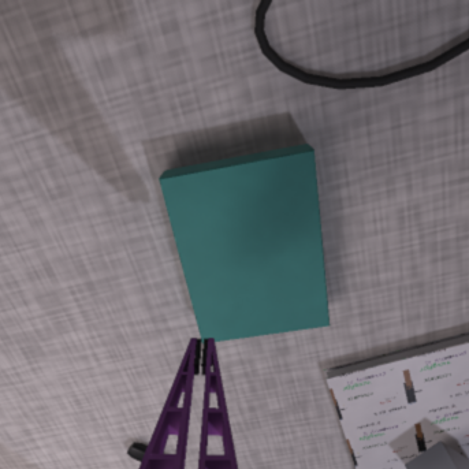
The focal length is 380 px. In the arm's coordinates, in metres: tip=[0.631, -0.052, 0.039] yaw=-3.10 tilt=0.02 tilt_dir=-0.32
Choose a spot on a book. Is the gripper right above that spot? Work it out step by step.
Book: pixel (454, 408)
Where the gripper would land: (209, 293)
Offset right in the picture ≈ 0.185 m
Offset up in the picture ≈ -0.101 m
Picture right, in the arm's axes = (cos(yaw), sin(yaw)) = (cos(-3.10), sin(-3.10)) = (-0.999, -0.042)
Picture up, in the arm's axes = (-sin(yaw), cos(yaw)) = (0.042, -0.999)
Move = offset right × picture right + offset up × picture up = 0.185 × (-0.999, -0.042) + (-0.101) × (0.042, -0.999) = (-0.189, 0.093) m
Target = tip + move = (0.631, -0.052) + (-0.189, 0.093) = (0.442, 0.041) m
Distance to move = √((-0.189)² + 0.093²) = 0.211 m
Lined up (within 0.02 m)? 0.211 ≥ 0.02, so no
